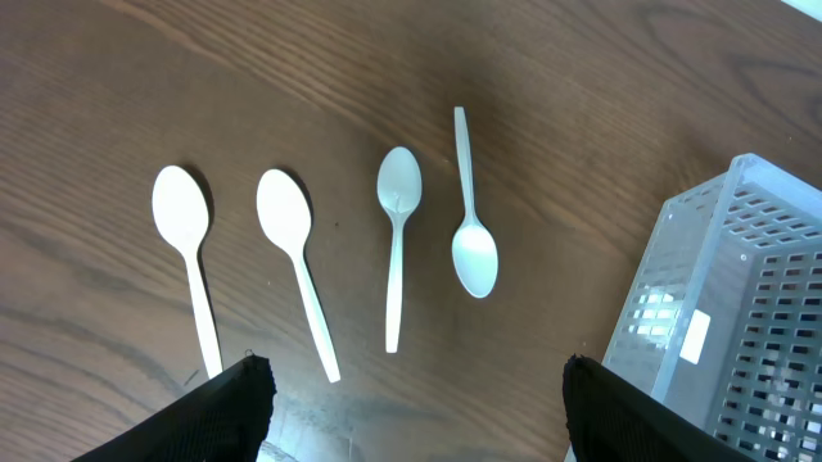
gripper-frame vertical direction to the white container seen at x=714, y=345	down
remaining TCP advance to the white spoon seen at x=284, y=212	23 cm
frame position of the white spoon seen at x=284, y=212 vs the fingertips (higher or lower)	higher
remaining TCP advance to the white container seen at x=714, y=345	21 cm
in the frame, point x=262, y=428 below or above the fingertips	below
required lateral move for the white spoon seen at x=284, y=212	left
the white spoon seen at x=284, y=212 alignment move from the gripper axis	left 10 cm, down 6 cm
